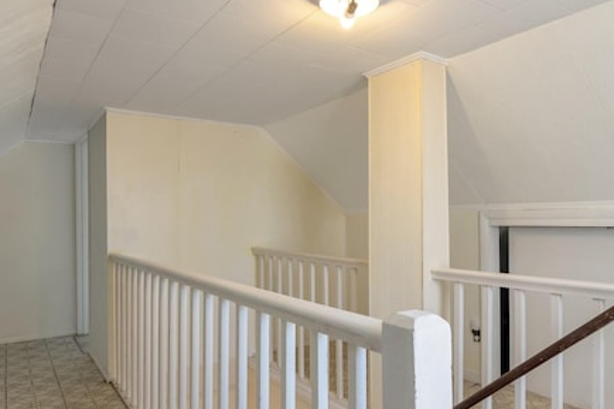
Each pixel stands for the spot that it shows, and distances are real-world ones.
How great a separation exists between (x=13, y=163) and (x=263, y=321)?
435 cm

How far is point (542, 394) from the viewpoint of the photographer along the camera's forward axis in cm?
308

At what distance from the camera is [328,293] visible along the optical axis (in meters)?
3.46

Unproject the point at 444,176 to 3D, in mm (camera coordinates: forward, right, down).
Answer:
(2509, 777, -156)

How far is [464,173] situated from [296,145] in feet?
5.21

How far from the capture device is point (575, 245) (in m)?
2.95

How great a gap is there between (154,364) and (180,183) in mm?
1739

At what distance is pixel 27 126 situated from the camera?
4.03m

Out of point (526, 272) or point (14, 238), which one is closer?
point (526, 272)

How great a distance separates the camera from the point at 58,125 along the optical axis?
13.2ft

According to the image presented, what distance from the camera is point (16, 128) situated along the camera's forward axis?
12.7 ft

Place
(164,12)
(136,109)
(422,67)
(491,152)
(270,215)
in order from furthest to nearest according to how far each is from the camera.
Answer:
(270,215) → (136,109) → (491,152) → (422,67) → (164,12)

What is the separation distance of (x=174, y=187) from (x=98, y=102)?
0.83 metres

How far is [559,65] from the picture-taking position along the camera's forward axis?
2.22 meters

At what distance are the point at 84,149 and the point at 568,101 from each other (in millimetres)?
4377

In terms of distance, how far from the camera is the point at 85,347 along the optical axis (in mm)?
4293

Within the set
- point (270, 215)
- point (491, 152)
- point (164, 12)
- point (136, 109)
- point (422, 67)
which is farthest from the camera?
point (270, 215)

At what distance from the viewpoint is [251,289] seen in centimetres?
145

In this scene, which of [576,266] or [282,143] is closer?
[576,266]

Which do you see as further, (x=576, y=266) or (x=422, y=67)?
(x=576, y=266)

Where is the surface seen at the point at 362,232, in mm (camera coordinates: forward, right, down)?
(4432, 558, 283)

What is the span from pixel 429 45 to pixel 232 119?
6.66ft

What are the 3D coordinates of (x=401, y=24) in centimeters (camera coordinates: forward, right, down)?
(210, 44, -83)
